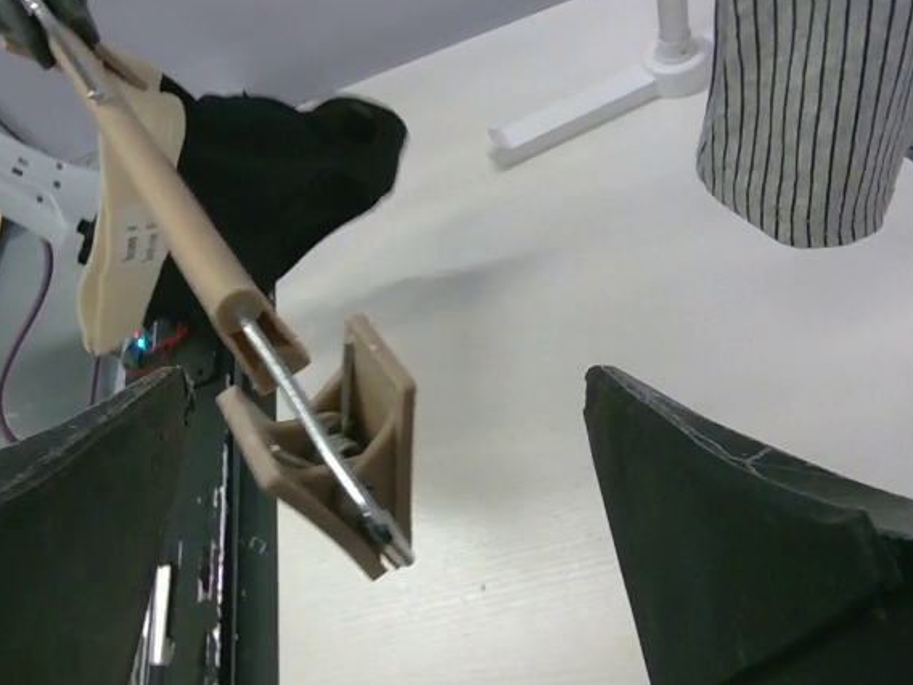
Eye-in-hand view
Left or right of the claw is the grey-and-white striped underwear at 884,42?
right
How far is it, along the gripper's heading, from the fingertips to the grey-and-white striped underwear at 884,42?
0.13 m from the fingertips.
